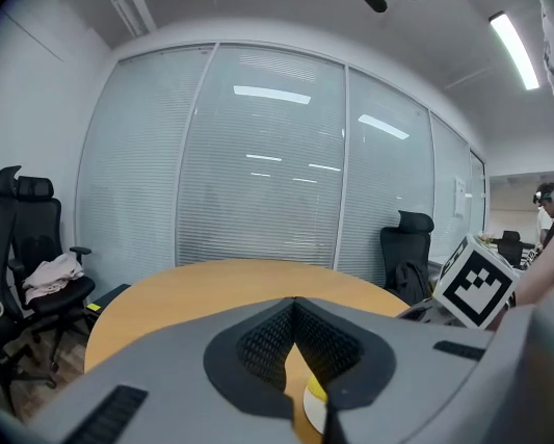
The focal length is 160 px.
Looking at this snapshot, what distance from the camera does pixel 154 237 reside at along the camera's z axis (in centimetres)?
91.6

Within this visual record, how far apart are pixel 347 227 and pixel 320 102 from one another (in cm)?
93.4

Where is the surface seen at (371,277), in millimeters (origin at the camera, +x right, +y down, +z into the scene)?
(743, 443, 1072)

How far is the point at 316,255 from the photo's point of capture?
1022 millimetres

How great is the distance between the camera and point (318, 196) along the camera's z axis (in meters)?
0.99

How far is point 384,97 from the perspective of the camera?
3.241ft

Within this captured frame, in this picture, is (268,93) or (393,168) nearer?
(268,93)

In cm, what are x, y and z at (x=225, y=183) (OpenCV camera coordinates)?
(-32.1, -23.6, 93.8)

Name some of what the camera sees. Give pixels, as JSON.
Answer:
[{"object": "plate", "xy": [314, 411]}]

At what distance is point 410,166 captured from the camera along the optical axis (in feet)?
3.46

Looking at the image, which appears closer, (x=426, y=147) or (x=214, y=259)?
(x=214, y=259)

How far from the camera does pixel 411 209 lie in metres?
1.08

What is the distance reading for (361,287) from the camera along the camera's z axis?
61.3 centimetres

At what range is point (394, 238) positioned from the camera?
0.97 meters

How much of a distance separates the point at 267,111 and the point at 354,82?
82.7 centimetres

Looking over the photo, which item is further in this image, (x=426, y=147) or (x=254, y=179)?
(x=426, y=147)

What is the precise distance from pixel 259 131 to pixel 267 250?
30.12 inches

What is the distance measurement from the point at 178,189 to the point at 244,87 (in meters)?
0.82
